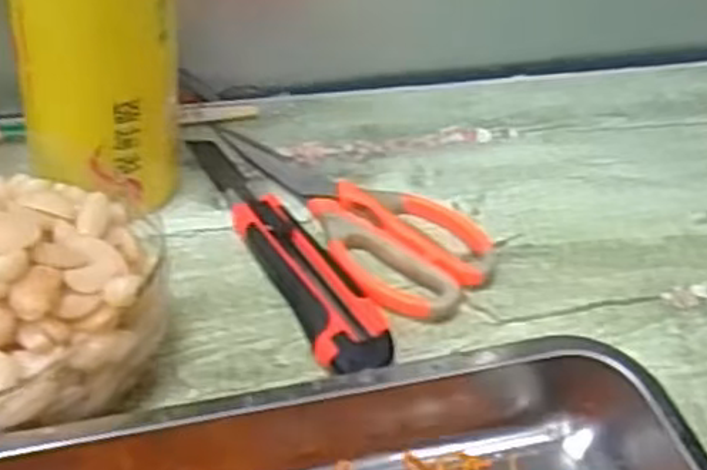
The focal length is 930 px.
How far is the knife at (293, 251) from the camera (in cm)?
53.8
